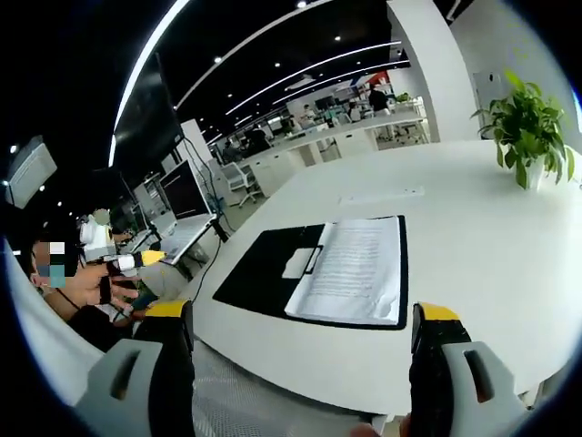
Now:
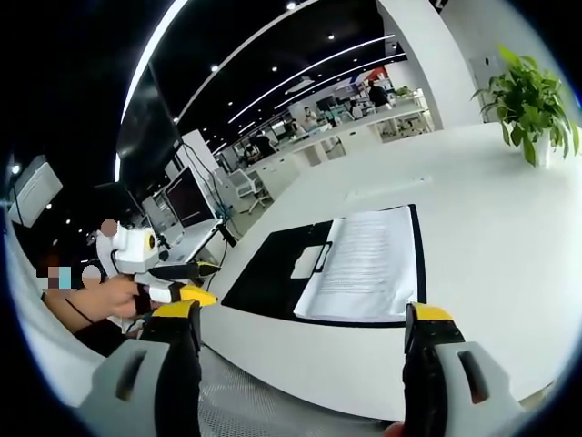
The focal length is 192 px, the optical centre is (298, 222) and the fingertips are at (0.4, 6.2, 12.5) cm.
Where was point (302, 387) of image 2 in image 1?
[290, 379]
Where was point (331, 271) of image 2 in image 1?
[321, 274]
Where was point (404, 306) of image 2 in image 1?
[387, 310]
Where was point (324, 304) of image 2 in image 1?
[313, 304]
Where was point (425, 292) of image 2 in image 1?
[406, 299]
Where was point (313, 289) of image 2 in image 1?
[303, 290]
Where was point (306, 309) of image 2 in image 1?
[296, 308]
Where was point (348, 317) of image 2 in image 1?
[335, 317]
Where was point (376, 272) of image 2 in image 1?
[364, 278]
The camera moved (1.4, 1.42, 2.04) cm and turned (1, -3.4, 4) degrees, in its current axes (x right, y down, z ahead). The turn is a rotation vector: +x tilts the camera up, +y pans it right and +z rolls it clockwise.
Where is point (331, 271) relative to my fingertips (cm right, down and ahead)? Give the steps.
Same point in image 1: (321, 274)
Lens distortion: small
Corrected for the turn = (321, 274) rotated by (-1, 3.4, -4) degrees = (337, 276)
Parallax in x = 337 − 331 = 6 px, too small to triangulate
Depth by eye ≈ 37.5 cm
Right of the camera ≈ 6.6 cm
Down from the camera ≈ 9.9 cm
From the fingertips = (right, down, depth) − fingertips = (6.6, 9.9, 37.5) − (0.4, 6.2, 12.5) = (6.2, 3.7, 25.0) cm
Is that point where the fingertips would close? no
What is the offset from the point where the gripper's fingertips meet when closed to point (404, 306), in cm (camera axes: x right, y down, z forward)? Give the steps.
Same point in image 1: (387, 310)
Lens distortion: too large to triangulate
Depth by eye ≈ 23.3 cm
Right of the camera ≈ 15.6 cm
Down from the camera ≈ 12.3 cm
From the fingertips = (right, down, depth) − fingertips = (15.6, 12.3, 23.3) − (0.4, 6.2, 12.5) = (15.2, 6.1, 10.8) cm
Is that point where the fingertips would close? no
